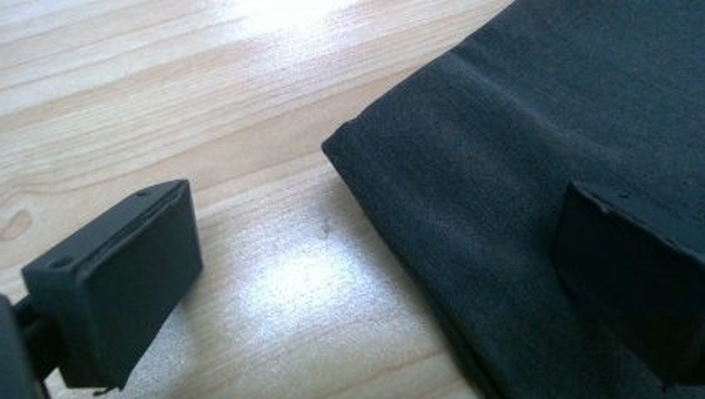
Operator: Range to pixel (403, 200) (millimeters)? Leave out the unit.
Robot: 92
Operator: Where along the depth axis is pixel (383, 216), counting from the camera (millimeters)? Leave out the unit.
Robot: 90
Operator: Could you estimate how far pixel (559, 185) is from the camera (millimeters)? Leave out the unit.
Robot: 92
Operator: What is the depth value of pixel (369, 356) (millimeters)? Leave out the unit.
Robot: 89
Operator: From the camera, how far is pixel (439, 213) (millimeters)? Leave out the unit.
Robot: 91
Operator: Depth estimate for pixel (333, 328), please. Give it in millimeters. Leave out the unit.
Robot: 91
Operator: Give me the depth of pixel (386, 155). Give it in millimeters. Leave out the unit.
Robot: 97
